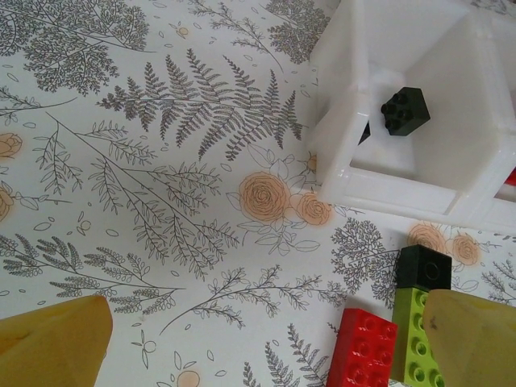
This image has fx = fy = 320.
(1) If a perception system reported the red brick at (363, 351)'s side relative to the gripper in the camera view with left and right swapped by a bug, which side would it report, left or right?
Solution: left
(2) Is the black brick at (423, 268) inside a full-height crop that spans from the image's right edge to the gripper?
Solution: yes
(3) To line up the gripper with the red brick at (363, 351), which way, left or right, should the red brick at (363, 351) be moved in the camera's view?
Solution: left
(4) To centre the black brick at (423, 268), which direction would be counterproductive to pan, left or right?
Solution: left
